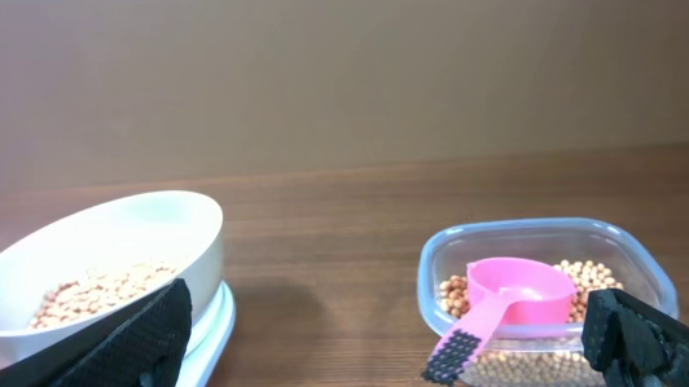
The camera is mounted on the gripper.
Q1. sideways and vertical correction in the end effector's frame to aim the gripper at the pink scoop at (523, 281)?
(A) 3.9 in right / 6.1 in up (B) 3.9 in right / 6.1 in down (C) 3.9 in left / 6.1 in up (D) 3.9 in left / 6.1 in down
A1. B

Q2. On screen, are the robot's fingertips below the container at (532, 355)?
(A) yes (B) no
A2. B

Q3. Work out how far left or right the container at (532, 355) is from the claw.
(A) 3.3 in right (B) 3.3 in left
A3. A

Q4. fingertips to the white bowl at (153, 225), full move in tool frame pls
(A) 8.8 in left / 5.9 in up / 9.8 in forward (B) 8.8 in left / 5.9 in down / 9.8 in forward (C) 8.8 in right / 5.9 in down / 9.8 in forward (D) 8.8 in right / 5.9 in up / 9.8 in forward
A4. B

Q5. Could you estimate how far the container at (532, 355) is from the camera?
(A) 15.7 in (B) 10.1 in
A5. B

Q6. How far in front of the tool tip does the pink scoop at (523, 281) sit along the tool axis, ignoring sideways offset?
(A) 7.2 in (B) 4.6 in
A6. A

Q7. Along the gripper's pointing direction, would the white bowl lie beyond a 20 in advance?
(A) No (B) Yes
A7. A

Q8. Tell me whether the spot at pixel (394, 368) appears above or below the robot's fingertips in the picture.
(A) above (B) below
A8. B

